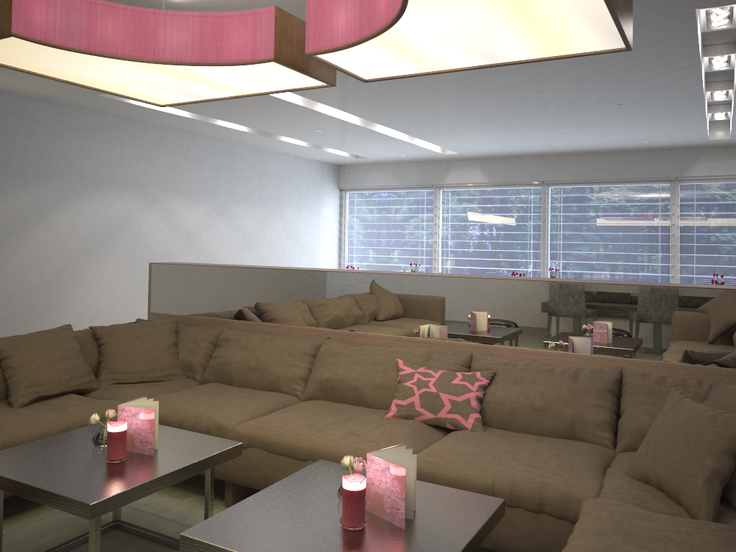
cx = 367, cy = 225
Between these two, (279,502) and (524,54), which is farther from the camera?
(524,54)

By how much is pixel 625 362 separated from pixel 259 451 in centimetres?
161

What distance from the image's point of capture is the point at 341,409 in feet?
9.58

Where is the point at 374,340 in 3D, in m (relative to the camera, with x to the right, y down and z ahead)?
(0.04, 0.60, 3.35)

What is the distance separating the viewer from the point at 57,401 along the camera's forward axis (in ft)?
9.76

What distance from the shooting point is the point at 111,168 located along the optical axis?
6.95m

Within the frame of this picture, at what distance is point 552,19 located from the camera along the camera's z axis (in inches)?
81.7

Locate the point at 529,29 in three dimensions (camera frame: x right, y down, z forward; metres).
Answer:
(0.55, -0.67, 2.17)

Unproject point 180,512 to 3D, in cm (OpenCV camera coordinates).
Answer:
(-80, 122, 271)

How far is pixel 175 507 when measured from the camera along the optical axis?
2762mm

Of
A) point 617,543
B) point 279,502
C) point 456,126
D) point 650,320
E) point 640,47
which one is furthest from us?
point 456,126

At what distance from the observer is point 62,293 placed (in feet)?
21.2

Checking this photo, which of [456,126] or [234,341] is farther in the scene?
[456,126]

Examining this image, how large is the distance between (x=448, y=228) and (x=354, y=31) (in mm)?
8058

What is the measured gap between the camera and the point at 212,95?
3.25 m

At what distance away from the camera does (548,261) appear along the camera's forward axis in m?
9.46

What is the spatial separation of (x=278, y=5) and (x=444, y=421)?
2418mm

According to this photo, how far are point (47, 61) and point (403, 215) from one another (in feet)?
27.0

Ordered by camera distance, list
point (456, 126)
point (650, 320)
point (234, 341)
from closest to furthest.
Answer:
point (650, 320)
point (234, 341)
point (456, 126)

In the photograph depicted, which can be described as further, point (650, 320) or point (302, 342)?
point (302, 342)

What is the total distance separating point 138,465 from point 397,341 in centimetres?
150

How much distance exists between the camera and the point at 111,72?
283cm

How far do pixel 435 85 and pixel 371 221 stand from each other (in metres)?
5.70
